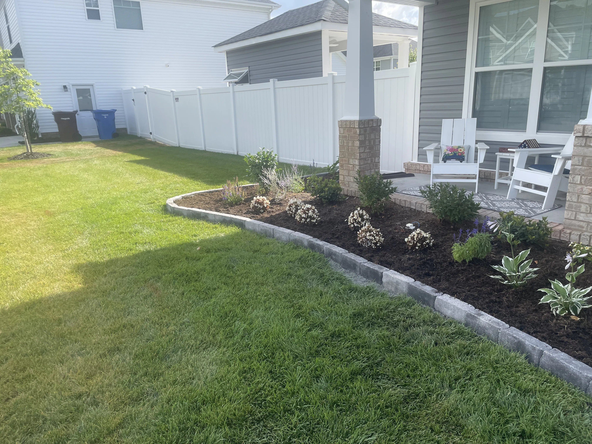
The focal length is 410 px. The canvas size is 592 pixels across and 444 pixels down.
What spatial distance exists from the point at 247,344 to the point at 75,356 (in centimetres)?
109

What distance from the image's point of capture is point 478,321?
8.64ft

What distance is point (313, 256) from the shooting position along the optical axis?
3951 mm

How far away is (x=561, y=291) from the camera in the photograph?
8.32 ft

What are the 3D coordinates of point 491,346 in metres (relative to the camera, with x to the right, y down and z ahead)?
(1.19, 0.76, 2.48)

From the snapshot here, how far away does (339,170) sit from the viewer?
594cm

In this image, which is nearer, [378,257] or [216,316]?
[216,316]

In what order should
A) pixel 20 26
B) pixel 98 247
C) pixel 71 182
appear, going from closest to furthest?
pixel 98 247, pixel 71 182, pixel 20 26

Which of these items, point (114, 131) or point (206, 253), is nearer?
point (206, 253)

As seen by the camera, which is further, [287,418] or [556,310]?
[556,310]

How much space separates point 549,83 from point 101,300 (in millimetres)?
5911

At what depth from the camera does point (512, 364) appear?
2.33m

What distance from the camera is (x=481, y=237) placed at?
3.23m

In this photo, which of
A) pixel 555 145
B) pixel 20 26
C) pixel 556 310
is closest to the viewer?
pixel 556 310

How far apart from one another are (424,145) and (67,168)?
8514 millimetres

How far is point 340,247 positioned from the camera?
3963mm

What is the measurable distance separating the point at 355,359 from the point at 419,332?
51cm

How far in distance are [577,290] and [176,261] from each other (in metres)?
3.26

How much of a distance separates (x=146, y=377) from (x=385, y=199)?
3.30m

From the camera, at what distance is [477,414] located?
2.01m

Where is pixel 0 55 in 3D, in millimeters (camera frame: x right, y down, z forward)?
(-8461, -4763, 11680)

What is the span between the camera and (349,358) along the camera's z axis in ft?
8.03

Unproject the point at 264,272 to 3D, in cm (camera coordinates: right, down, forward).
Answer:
(-28, 45, 365)
